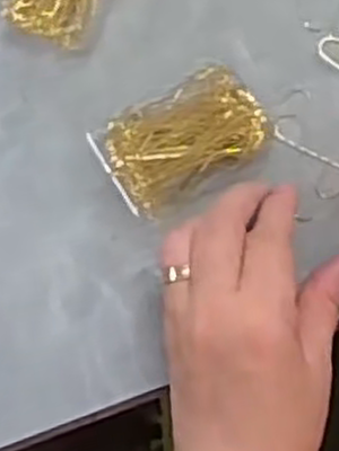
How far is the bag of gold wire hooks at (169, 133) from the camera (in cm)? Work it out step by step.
Edge pixels: (114, 185), (257, 98)
Real size ~ 7.8 cm
Size in the image = sqrt((257 - 114)**2 + (185 - 98)**2) = 167 px
Focal length ~ 860 px
Distance from the camera = focal length * real size / size in the image = 860 * 7.8 / 167 = 40.2 cm
